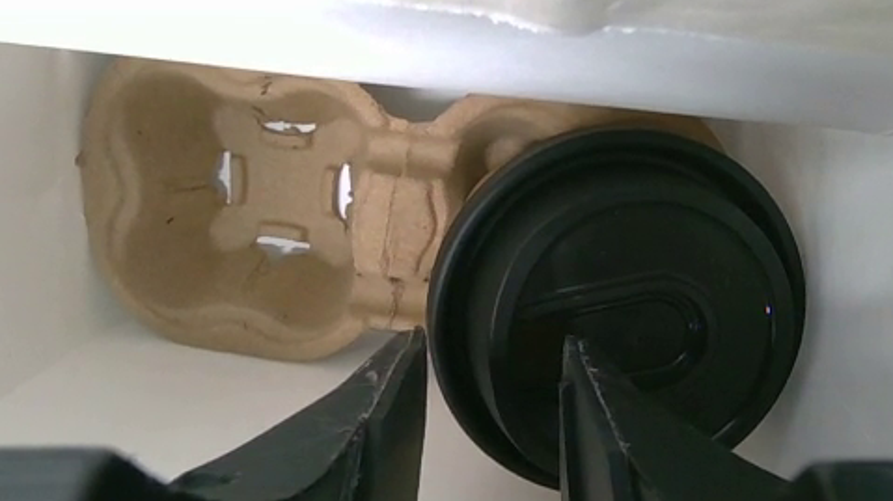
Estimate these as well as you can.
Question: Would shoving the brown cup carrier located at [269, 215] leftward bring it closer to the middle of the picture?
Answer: no

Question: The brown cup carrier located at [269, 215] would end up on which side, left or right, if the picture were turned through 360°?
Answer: left

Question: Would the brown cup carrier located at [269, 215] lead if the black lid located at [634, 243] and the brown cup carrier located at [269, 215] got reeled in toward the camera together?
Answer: no

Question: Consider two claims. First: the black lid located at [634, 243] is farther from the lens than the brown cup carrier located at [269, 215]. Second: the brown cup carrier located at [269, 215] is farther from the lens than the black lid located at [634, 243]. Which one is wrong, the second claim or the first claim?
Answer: the first claim

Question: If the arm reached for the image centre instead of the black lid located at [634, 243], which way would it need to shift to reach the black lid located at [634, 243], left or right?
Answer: right

